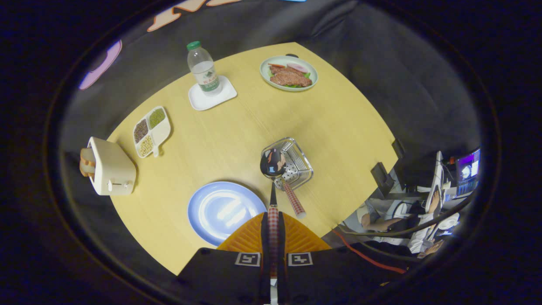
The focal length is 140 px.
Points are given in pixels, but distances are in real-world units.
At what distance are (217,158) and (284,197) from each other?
8.09 inches

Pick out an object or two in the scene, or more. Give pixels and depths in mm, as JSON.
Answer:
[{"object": "glossy metal spoon", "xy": [273, 164], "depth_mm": 191}]

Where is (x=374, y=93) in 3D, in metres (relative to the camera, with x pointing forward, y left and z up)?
(0.646, -0.645, 0.439)

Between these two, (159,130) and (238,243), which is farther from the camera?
(159,130)

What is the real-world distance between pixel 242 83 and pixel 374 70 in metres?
0.768

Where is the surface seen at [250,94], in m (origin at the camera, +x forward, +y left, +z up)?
(0.401, 0.062, 0.203)

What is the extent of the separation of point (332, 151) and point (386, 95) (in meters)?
0.661

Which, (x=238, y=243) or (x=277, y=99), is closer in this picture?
(x=238, y=243)

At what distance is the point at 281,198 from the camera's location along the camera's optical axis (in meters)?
0.345

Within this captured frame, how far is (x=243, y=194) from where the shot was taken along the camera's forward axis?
0.322 meters

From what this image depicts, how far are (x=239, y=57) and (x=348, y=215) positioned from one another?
29.18 inches

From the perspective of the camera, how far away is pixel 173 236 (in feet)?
0.916

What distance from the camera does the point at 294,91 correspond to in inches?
16.55

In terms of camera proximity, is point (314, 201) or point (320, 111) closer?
point (314, 201)

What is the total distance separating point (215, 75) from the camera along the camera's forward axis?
1.027 feet

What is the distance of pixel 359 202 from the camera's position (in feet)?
1.141

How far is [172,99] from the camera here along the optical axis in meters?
0.369

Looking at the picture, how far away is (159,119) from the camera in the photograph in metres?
0.332
